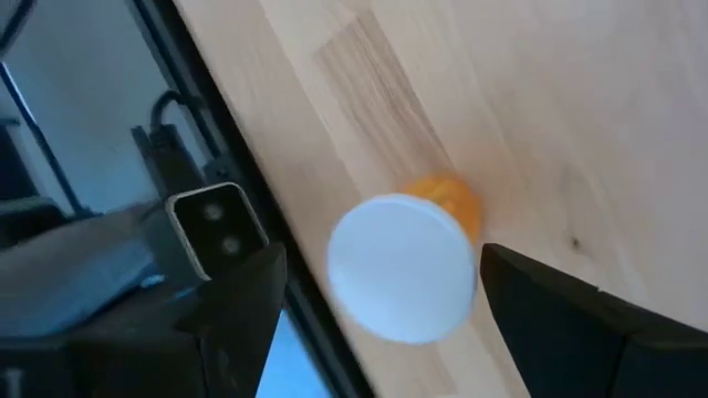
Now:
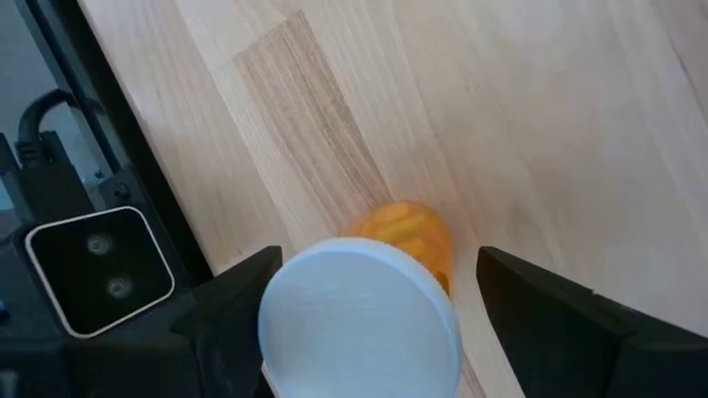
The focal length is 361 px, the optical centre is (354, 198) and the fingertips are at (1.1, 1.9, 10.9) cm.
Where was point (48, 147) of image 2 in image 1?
[170, 136]
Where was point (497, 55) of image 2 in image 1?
[542, 30]
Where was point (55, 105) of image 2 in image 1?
[168, 103]
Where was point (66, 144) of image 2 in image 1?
[181, 134]
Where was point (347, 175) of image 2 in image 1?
[412, 146]
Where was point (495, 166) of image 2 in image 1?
[543, 128]
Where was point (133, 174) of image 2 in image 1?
[230, 157]
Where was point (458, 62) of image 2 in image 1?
[507, 36]
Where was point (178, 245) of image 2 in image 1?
[266, 213]
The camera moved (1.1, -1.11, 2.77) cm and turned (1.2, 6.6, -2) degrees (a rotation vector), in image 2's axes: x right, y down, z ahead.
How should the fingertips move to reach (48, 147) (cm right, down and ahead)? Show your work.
Same point in image 1: (170, 136)
Lens distortion: small
With the camera's turn undone = (170, 136) rotated by (-1.2, -6.6, 2) degrees = (117, 132)
Shift in x = 117 - 48 = 69 px
Pixels from centre = 117 - 354 = -237 px
Depth = (focal length * move right - pixels from centre * move ahead) / shift = (361 * 1.1 - (-237) * 2.77) / 69 = (397.1 - (-656.49)) / 69 = 1053.59 / 69 = 15.3 cm
Right of the camera ≈ -13.2 cm
Down from the camera ≈ -2.2 cm
From the fingertips = (right, down, depth) - fingertips = (-13.2, -2.2, 15.3) - (1.1, 1.9, 10.9) = (-14.3, -4.1, 4.4) cm
Would the fingertips close on that exact spot? no
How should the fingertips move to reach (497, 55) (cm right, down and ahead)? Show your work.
Same point in image 1: (542, 30)
Lens distortion: small
With the camera's turn undone = (542, 30) rotated by (-1.2, -6.6, 2) degrees = (496, 53)
Shift in y = 53 - 55 = -2 px, too small to triangulate
Estimated depth ≈ 11.8 cm
Right of the camera = (x - centre x) * depth / focal length = (497 - 354) * 11.8 / 361 = 4.7 cm
Down from the camera = (y - centre y) * depth / focal length = (55 - 198) * 11.8 / 361 = -4.7 cm
From the fingertips = (right, down, depth) - fingertips = (4.7, -4.7, 11.8) - (1.1, 1.9, 10.9) = (3.6, -6.6, 0.9) cm
Would the fingertips close on that exact spot? no
